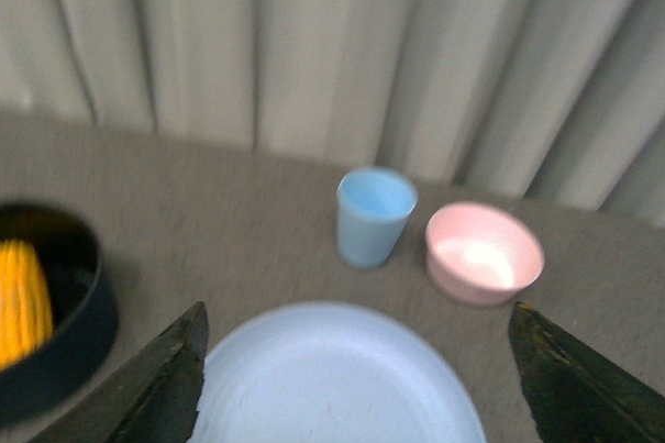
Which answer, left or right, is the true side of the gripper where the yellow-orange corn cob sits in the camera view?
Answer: Left
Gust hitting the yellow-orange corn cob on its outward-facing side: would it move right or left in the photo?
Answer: Right
